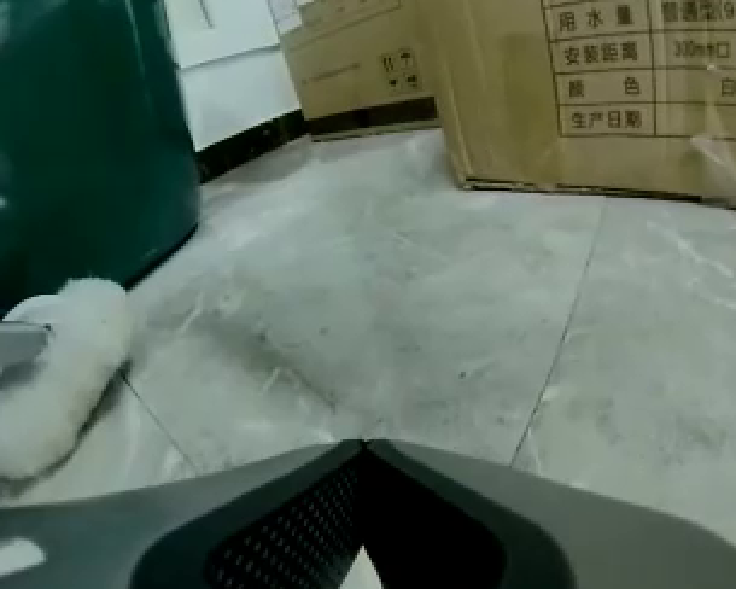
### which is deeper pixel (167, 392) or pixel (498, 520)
pixel (167, 392)

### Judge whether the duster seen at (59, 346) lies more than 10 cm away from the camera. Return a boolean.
true

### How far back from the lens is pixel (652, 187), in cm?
27 cm

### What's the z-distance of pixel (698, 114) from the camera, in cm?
21 cm

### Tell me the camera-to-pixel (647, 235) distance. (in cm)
24 cm

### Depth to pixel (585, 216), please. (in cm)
29 cm

